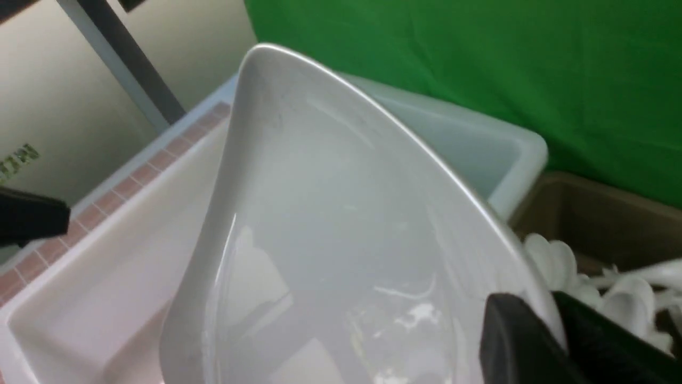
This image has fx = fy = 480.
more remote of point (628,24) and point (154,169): point (154,169)
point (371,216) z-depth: 18 cm
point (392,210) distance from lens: 17 cm
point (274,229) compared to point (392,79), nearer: point (274,229)
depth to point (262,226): 23 cm
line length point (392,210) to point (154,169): 74 cm
